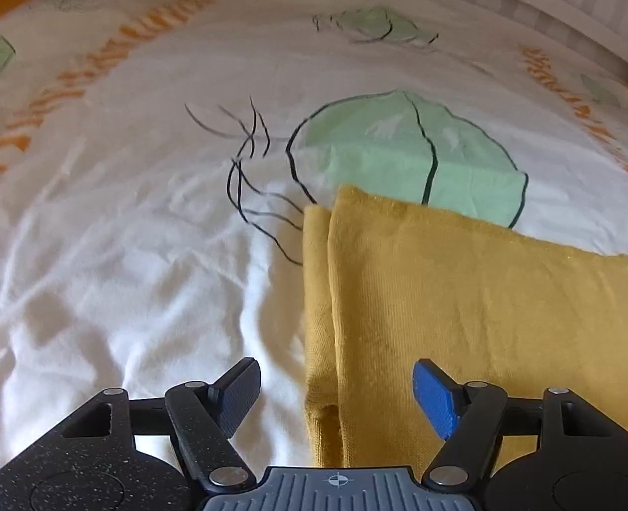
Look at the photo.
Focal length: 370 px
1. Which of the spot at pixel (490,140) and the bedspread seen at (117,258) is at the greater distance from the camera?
The spot at pixel (490,140)
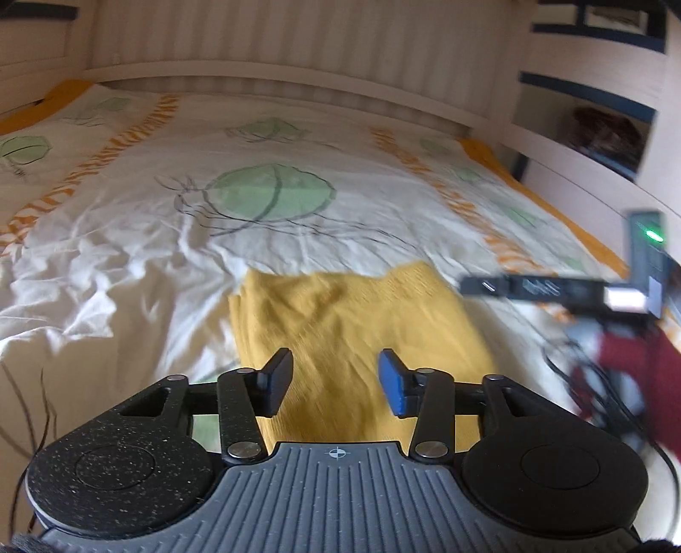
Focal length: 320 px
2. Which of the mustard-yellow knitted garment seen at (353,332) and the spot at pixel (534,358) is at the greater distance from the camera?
The spot at pixel (534,358)
